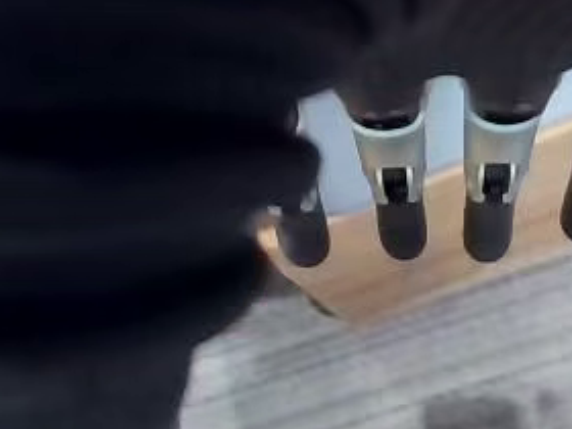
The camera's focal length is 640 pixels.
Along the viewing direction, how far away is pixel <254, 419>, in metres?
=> Roughly 0.614 metres.
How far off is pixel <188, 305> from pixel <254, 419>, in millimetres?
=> ~575 millimetres
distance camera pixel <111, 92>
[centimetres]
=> Maybe 6.0 centimetres.
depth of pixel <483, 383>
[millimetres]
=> I'd estimate 567 millimetres.
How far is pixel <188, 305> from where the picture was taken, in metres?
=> It's 0.070 metres away.
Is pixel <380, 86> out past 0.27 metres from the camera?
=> Nope.
